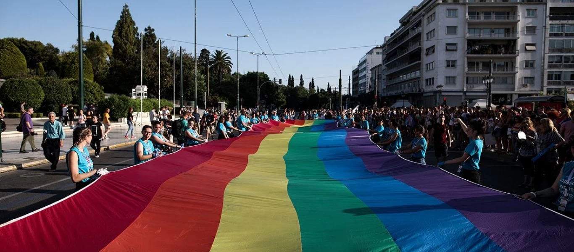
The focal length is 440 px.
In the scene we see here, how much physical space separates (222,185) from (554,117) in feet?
39.6

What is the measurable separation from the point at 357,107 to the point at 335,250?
3185 cm

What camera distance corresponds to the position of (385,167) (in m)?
8.41

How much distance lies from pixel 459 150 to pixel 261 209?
16.3 meters

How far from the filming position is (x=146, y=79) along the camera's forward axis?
6600cm

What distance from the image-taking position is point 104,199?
532cm

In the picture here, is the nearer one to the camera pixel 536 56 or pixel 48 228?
pixel 48 228

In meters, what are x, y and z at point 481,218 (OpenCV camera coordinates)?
(2.05, 0.97, 4.60)

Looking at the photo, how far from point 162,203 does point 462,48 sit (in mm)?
66873

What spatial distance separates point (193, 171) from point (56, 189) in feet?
15.7

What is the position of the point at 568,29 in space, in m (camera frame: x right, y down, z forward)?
(42.44, -14.59, 65.69)

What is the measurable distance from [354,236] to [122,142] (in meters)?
20.4

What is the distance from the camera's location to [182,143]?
47.0 feet

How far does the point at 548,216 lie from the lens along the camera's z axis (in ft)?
14.1

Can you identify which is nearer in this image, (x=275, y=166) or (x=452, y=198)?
(x=452, y=198)

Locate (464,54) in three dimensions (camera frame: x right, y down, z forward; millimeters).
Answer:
(26385, -10585, 64812)

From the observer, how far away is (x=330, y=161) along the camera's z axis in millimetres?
9930

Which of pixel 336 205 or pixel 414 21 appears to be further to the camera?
pixel 414 21

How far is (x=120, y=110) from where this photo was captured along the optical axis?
4109cm

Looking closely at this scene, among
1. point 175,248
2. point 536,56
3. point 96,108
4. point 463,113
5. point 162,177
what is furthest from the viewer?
point 536,56

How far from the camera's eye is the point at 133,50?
76.7 m

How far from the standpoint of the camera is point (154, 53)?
70.4 metres

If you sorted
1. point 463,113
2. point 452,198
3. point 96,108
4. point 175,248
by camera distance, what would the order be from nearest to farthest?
point 175,248
point 452,198
point 463,113
point 96,108
